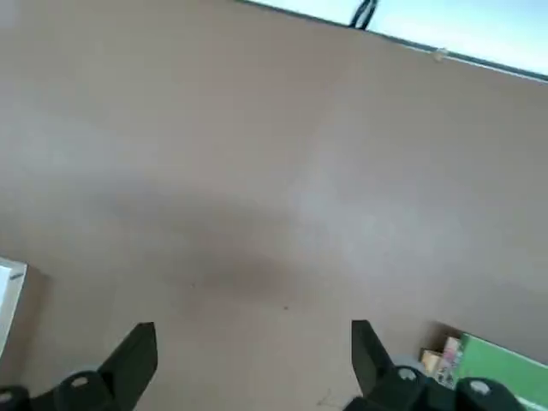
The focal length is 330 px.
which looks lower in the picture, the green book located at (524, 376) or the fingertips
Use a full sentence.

The green book located at (524, 376) is lower in the picture.

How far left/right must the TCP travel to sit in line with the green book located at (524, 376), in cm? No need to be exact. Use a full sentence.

Lining my fingers up with the green book located at (524, 376) takes a sideways move of 23 centimetres to the right.

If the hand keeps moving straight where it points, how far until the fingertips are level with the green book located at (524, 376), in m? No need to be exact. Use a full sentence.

Ignoring sideways offset, the green book located at (524, 376) is ahead of the fingertips along the gripper's pointing direction by 0.13 metres.

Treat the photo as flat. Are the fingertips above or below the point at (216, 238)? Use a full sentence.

The fingertips appear below the point at (216, 238) in the photo.

